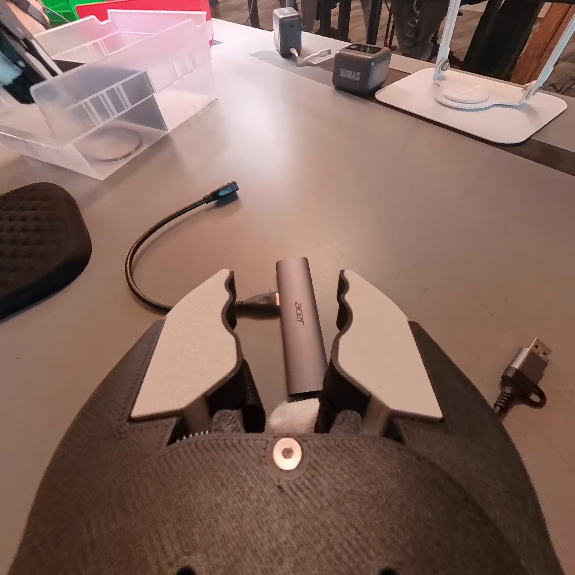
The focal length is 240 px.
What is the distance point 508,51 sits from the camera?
134.3 cm

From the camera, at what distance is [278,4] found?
2.96 m

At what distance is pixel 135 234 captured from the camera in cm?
26.2

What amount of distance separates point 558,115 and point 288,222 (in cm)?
40.7

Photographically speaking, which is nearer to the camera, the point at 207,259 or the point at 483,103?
the point at 207,259

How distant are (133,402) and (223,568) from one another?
42mm

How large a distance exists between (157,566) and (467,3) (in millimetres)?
2709

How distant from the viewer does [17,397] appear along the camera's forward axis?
17.7cm

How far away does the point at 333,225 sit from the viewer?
0.25 meters

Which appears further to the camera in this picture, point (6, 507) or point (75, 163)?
point (75, 163)

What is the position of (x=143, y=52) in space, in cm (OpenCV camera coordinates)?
(-17.7, -28.8, 29.6)

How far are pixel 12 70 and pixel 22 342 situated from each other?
0.32 metres

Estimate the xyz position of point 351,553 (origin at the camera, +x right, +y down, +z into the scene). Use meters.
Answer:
(0.010, 0.042, 0.038)

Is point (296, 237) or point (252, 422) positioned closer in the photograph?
point (252, 422)

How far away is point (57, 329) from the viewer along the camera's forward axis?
205 millimetres

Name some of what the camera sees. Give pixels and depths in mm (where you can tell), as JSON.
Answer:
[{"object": "grey table", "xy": [373, 202], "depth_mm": 262}, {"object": "grey USB hub", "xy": [300, 323], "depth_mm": 187}, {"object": "black cable", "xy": [140, 243]}, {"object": "clear divided bin", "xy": [102, 102]}]

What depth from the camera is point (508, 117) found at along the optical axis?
0.33m

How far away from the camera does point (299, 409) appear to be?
16.1 centimetres
